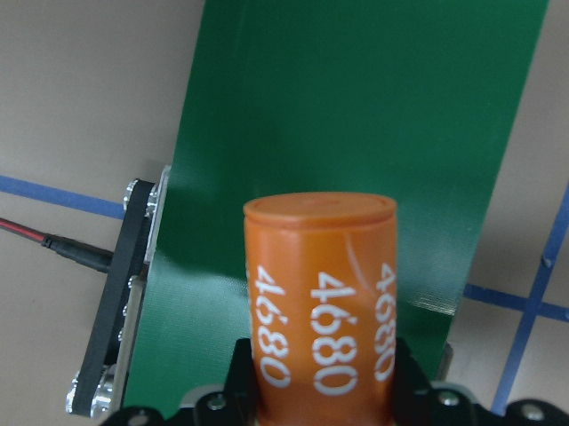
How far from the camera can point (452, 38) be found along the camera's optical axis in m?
0.183

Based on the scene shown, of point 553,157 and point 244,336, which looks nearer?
point 244,336

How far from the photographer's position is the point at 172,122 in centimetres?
25.6

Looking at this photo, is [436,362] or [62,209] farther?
[62,209]

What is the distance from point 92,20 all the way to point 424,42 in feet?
0.635

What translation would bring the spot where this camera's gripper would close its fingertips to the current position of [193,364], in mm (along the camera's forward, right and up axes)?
(41, -58, -16)

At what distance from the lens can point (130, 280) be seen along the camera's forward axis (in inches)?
8.31

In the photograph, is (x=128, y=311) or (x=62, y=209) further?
(x=62, y=209)

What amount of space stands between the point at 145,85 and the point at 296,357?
0.663 ft

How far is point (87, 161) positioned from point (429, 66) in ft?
0.676

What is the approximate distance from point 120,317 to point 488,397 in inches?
9.99

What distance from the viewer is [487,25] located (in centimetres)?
18.3

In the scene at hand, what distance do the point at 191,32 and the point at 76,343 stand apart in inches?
8.48

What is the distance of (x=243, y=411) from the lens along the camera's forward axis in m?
0.115

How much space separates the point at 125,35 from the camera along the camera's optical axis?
248mm

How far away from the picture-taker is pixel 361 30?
0.598ft

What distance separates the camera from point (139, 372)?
0.201 m

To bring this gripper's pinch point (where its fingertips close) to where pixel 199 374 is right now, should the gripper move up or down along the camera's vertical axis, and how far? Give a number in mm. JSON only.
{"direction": "down", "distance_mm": 22}

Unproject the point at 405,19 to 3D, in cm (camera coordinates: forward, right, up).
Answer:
(18.2, 5.2, 8.6)

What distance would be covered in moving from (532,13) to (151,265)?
20.9 cm

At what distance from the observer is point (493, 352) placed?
0.286 metres

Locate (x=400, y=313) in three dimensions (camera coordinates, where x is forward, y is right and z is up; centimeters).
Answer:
(20.0, 5.4, -4.9)

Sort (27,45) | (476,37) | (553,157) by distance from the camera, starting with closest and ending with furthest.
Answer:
(476,37) < (27,45) < (553,157)

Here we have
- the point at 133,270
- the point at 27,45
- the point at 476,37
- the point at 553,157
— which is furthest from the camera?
the point at 553,157

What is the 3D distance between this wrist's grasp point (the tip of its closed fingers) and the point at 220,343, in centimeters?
6.1

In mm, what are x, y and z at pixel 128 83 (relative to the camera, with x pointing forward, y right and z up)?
(252, -98, 79)

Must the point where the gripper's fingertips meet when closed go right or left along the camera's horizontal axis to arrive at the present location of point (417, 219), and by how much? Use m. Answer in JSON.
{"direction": "right", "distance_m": 0.049}
